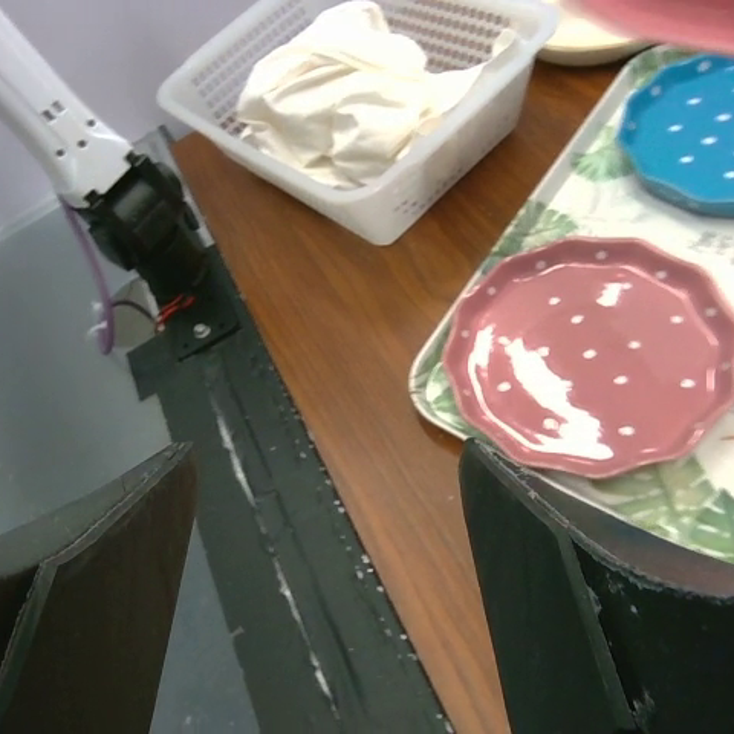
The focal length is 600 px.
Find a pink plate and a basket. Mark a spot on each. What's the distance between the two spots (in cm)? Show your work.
Pink plate: at (594, 350), depth ≈ 43.1 cm
Basket: at (454, 31), depth ≈ 58.6 cm
Difference in the image plane ≈ 32.8 cm
Depth difference = 58.6 - 43.1 = 15.5 cm
Distance = √(difference in the image plane² + depth difference²) = √(32.8² + 15.5²) = 36.3 cm
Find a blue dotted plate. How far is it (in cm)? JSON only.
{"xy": [716, 130], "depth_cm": 49.5}
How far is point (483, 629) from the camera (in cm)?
37.8
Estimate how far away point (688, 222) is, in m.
0.468
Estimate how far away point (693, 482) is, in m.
0.377
